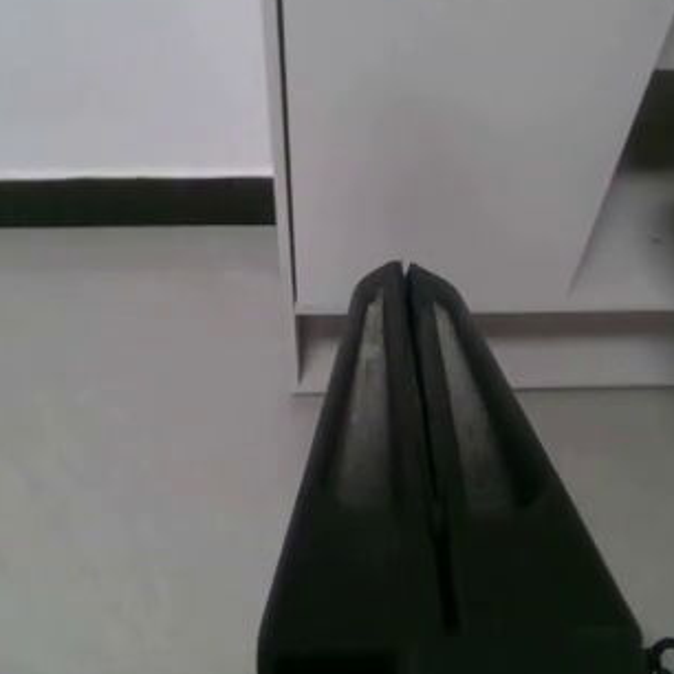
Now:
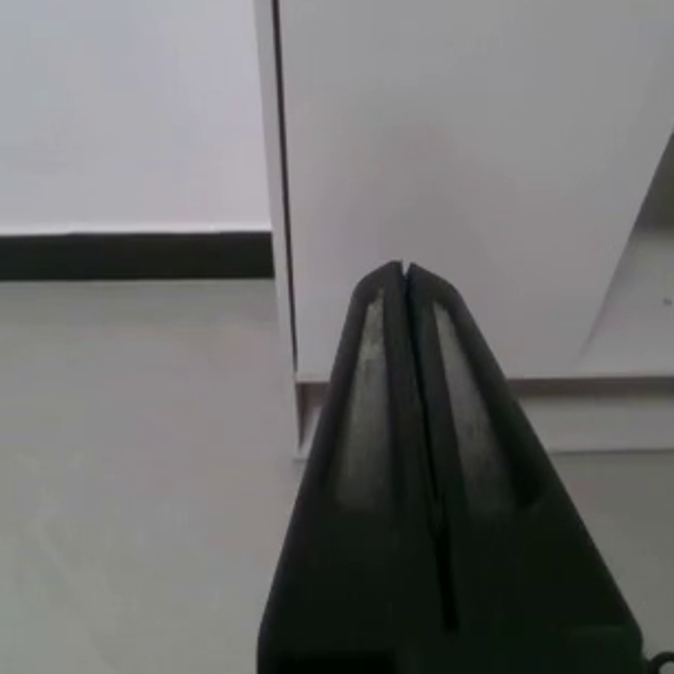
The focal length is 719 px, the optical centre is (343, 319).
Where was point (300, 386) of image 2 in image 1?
[300, 318]
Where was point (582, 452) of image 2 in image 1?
[570, 388]
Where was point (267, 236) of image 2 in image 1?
[269, 184]
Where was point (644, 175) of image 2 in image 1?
[629, 105]
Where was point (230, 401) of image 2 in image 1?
[231, 340]
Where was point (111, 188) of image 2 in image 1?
[114, 132]
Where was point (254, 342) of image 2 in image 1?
[254, 284]
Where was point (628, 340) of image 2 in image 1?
[616, 276]
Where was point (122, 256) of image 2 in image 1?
[125, 201]
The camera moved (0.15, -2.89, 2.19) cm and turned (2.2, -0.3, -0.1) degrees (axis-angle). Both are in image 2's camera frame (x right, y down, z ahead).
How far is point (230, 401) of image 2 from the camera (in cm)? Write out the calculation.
Match in image 1: (231, 340)
Lens distortion: small
Without the rotation = (231, 340) rotated by (-2.2, 0.3, 0.1) degrees = (235, 367)
Shift in y = 367 − 401 = -34 px
Pixels from centre = 367 − 319 = 48 px
Depth = (focal length × move down − pixels from centre × move ahead) / shift = (719 × (-2.89) − 48 × 2.19) / (-34) = (-2077.91 − 105.12) / (-34) = -2183.03 / (-34) = 64.2 cm
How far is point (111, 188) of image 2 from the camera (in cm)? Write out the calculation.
Match in image 1: (114, 132)
Lens distortion: small
Without the rotation = (114, 132) rotated by (-2.2, 0.3, 0.1) degrees = (121, 161)
Shift in y = 161 − 188 = -27 px
Pixels from centre = 161 − 319 = -158 px
Depth = (focal length × move down − pixels from centre × move ahead) / shift = (719 × (-2.89) − (-158) × 2.19) / (-27) = (-2077.91 − (-346.02)) / (-27) = -1731.89 / (-27) = 64.1 cm
